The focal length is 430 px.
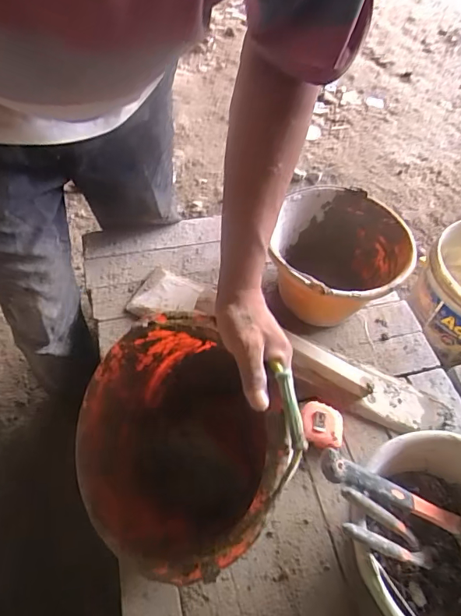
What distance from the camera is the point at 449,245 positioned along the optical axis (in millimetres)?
1084

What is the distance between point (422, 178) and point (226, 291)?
1.494 meters

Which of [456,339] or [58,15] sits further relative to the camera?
[456,339]

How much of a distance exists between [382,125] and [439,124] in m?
0.319

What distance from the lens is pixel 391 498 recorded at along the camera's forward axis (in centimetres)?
51.5

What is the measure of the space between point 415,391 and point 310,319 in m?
0.217

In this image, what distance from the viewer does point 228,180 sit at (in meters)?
0.465

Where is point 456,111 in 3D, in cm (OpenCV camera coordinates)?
(107.8, -93.7, 206.3)

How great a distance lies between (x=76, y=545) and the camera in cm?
94.4

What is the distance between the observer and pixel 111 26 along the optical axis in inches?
9.91

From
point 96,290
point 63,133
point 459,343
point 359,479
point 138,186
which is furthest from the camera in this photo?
point 459,343

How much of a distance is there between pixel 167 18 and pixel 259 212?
0.706 ft

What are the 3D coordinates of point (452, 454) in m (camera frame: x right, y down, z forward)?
(0.286, 0.189, 0.558)

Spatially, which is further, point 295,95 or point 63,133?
point 63,133

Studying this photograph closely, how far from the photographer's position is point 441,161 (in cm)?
176.8

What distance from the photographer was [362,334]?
81.2 cm

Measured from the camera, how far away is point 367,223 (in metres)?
0.813

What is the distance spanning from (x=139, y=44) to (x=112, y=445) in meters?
0.480

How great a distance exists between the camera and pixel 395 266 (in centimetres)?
75.8

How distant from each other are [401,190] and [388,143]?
301 millimetres

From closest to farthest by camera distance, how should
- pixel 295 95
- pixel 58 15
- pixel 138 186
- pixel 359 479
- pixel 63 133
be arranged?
pixel 58 15
pixel 295 95
pixel 359 479
pixel 63 133
pixel 138 186

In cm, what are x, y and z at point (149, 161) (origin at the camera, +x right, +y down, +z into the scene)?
(-13.2, -24.0, 70.6)

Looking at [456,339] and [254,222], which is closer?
[254,222]
